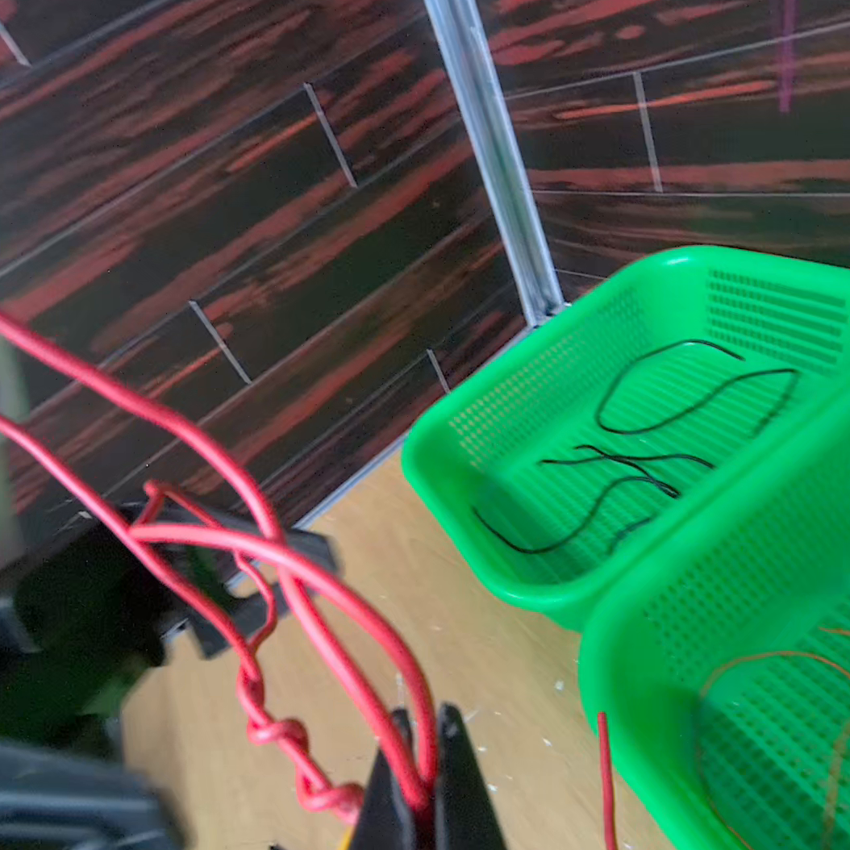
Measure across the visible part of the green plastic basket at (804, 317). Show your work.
Actual span: about 37.2 cm
Edges: (464, 555), (799, 260)
Span in the image = sqrt((799 - 464)^2 + (555 - 260)^2) = 446 px
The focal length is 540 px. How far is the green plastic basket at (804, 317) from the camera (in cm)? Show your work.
Distance = focal length * actual span / span in the image = 540 * 37.2 / 446 = 45.0 cm
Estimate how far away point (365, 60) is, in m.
0.617
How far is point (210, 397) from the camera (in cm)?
64.7
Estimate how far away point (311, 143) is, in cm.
61.5
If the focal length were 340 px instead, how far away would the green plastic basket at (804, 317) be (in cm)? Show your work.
Distance = focal length * actual span / span in the image = 340 * 37.2 / 446 = 28.4 cm
